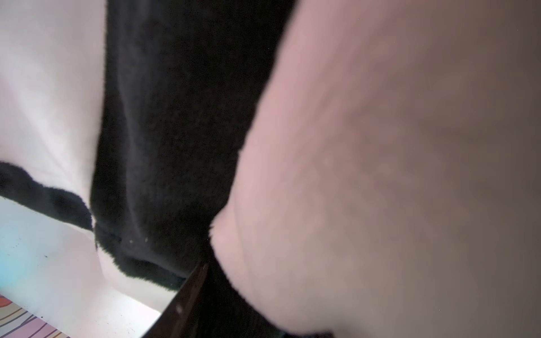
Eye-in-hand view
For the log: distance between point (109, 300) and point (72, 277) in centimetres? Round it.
Approx. 5 centimetres.

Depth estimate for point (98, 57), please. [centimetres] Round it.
Approx. 8 centimetres.

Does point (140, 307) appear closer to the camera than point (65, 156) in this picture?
No.

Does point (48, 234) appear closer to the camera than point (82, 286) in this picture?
Yes.

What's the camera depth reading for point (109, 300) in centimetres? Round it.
Approx. 25 centimetres.

